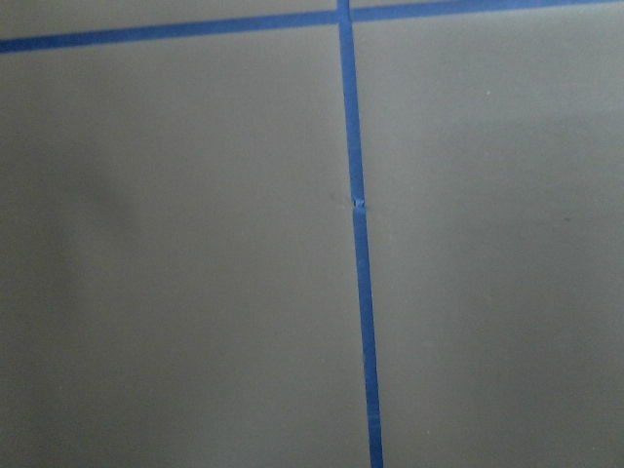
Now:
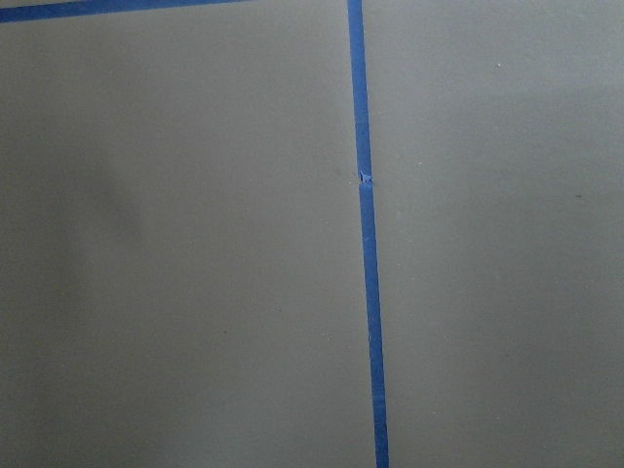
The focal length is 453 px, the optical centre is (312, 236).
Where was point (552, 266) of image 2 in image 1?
[541, 287]
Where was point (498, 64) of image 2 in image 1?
[487, 92]
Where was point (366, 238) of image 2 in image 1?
[359, 261]
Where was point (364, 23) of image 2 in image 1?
[356, 53]
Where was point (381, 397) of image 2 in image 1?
[376, 417]
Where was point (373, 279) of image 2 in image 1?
[367, 301]
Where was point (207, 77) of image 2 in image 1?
[203, 105]
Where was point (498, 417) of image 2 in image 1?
[491, 435]
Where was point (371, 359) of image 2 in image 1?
[366, 379]
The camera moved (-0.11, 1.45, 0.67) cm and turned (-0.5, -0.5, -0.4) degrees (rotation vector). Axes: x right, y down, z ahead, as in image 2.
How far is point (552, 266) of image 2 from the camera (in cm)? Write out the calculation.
In image 1: (541, 287)
Lens distortion: small
Corrected for the turn = (541, 287) rotated by (0.5, 0.5, 0.4) degrees = (545, 285)
Parallax in y = 285 - 266 = 19 px
Pixels from centre = 285 - 236 = 49 px
Depth = (focal length * move down - pixels from centre * move ahead) / parallax = (453 * 1.45 - 49 * 0.67) / 19 = (656.85 - 32.83) / 19 = 624.02 / 19 = 32.8 cm
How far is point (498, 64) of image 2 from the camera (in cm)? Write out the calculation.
In image 1: (487, 92)
Lens distortion: small
Corrected for the turn = (487, 92) rotated by (0.5, 0.5, 0.4) degrees = (493, 88)
Parallax in y = 88 - 64 = 24 px
Pixels from centre = 88 - 236 = -148 px
Depth = (focal length * move down - pixels from centre * move ahead) / parallax = (453 * 1.45 - (-148) * 0.67) / 24 = (656.85 - (-99.16)) / 24 = 756.01 / 24 = 31.5 cm
